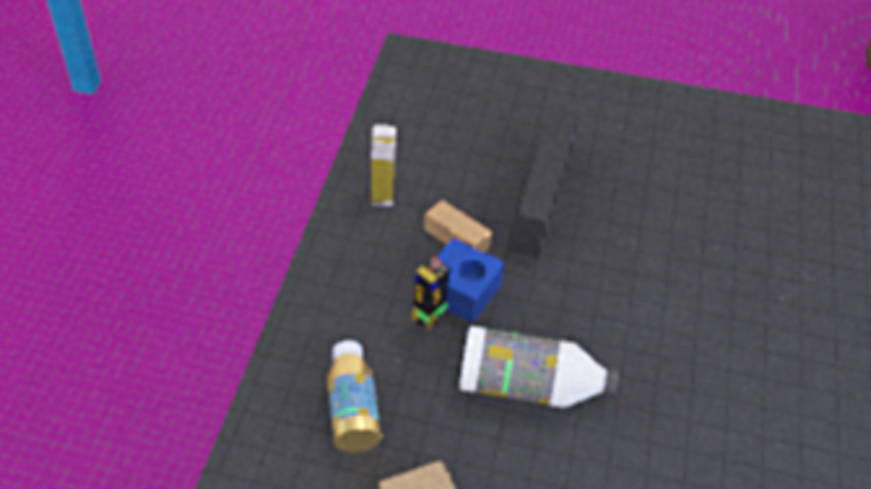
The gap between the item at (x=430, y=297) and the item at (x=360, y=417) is 8.3 cm.
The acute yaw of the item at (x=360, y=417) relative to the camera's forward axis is 13 deg.
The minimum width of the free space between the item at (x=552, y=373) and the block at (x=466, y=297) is 4.1 cm.
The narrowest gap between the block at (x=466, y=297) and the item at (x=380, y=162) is 11.5 cm.
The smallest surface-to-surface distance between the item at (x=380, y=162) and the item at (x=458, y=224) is 5.6 cm.
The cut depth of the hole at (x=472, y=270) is 1.8 cm.
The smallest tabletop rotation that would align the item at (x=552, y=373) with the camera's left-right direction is 9 deg.
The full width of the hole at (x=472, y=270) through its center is 3.3 cm.
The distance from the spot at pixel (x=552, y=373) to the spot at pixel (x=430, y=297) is 15.6 cm.
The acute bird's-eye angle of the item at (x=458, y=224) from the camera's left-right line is 40 deg.
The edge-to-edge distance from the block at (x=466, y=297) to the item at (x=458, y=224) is 1.5 cm.
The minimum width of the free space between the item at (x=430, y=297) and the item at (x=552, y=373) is 5.1 cm.
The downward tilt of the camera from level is 48 deg.
